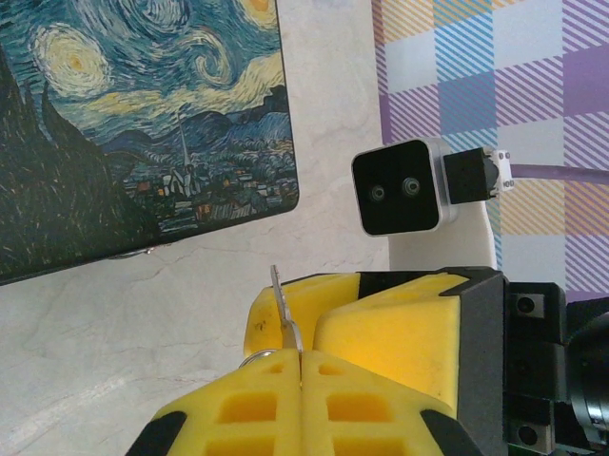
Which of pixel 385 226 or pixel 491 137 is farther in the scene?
pixel 491 137

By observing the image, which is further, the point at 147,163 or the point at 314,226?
the point at 314,226

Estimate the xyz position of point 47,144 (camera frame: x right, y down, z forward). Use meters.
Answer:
(-0.107, -0.036, 0.156)

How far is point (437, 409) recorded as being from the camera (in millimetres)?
63

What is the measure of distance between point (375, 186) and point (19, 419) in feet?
0.806

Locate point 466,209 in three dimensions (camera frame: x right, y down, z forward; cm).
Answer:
(7.6, -0.9, 16.8)

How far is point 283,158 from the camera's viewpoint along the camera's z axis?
28.2 centimetres

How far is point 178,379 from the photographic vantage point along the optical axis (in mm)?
308

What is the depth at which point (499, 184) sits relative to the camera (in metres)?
0.169

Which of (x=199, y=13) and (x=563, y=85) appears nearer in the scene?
(x=199, y=13)

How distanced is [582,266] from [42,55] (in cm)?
69.1

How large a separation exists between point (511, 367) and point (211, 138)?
192 millimetres

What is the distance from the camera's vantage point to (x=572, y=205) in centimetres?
55.8

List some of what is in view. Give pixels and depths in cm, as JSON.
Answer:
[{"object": "box", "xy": [143, 123], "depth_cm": 19.1}, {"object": "key", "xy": [278, 296], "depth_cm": 12.3}]

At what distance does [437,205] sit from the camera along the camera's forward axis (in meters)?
0.164

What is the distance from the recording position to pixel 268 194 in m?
0.270

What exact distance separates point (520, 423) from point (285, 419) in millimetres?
117

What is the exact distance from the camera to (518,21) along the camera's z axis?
0.556m
